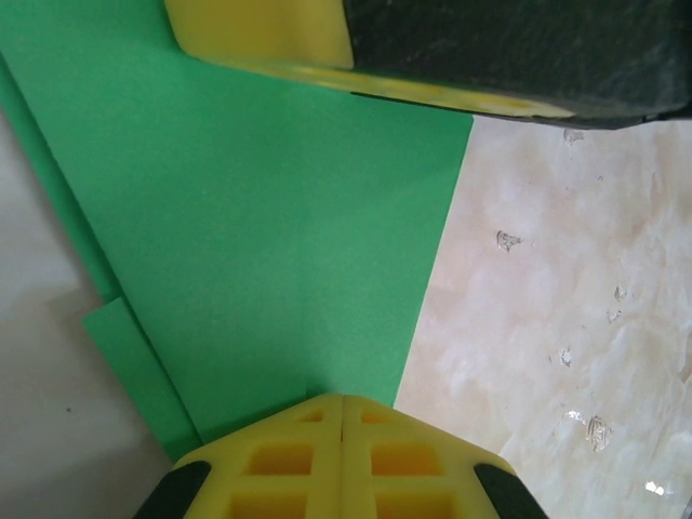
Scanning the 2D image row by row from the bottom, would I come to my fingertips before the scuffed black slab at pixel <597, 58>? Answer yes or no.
yes
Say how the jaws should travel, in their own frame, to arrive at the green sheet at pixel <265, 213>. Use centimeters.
left by 1.5 cm, up by 4.4 cm, forward by 1.0 cm
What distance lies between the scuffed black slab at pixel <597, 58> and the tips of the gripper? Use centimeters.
8.1 cm
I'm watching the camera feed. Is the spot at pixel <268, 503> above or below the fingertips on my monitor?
below
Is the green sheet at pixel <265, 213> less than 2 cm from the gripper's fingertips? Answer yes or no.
no
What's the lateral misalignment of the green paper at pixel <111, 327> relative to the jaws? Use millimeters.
left by 38 mm
